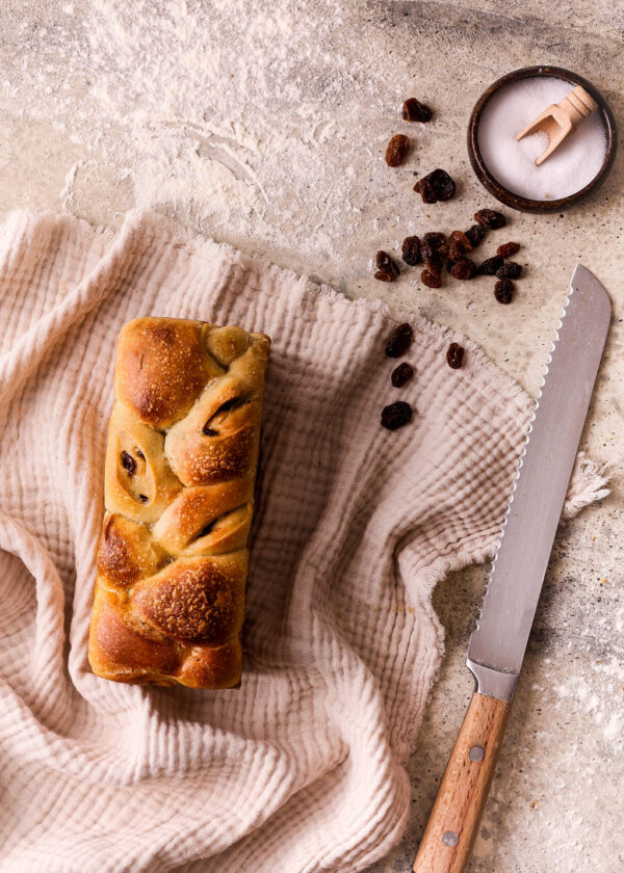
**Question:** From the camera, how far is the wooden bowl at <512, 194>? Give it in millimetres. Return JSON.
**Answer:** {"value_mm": 560}

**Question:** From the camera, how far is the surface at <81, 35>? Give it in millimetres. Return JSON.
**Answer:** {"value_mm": 589}

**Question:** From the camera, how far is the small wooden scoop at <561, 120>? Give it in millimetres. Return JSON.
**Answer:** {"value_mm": 550}

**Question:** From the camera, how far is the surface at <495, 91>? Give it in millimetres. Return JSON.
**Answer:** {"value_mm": 561}

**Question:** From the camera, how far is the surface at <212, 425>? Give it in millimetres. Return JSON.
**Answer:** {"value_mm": 509}

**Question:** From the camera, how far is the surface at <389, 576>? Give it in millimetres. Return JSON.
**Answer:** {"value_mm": 583}

